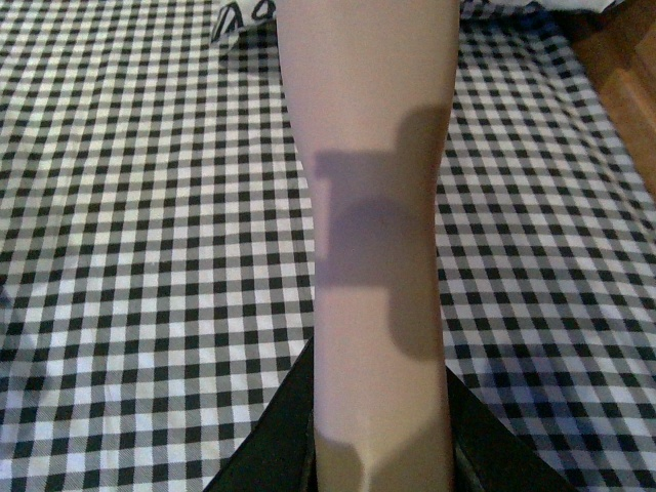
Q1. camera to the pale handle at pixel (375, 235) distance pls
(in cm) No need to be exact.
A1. 8 cm

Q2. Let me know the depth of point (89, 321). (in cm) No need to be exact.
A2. 29 cm

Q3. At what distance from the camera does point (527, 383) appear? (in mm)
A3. 280 mm

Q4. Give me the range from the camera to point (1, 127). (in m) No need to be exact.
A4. 0.38 m

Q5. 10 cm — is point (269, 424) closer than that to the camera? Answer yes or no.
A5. yes

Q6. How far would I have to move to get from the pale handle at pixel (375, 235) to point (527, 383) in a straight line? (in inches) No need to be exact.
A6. 10 in

